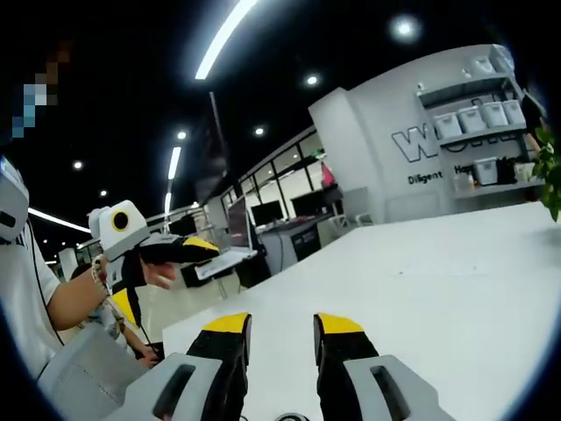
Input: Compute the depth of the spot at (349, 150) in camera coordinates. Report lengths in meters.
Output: The camera is 2.20 m from the spot at (349, 150).
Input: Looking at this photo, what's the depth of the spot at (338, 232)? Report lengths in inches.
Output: The spot at (338, 232) sits about 97 in away.
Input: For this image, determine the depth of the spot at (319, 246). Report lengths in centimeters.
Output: Its depth is about 243 cm.
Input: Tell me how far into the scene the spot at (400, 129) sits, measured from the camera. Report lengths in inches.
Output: About 68 in.
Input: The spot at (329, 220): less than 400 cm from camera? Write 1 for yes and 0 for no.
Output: 1
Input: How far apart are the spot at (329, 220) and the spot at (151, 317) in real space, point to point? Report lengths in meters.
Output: Around 3.10 m, point to point.
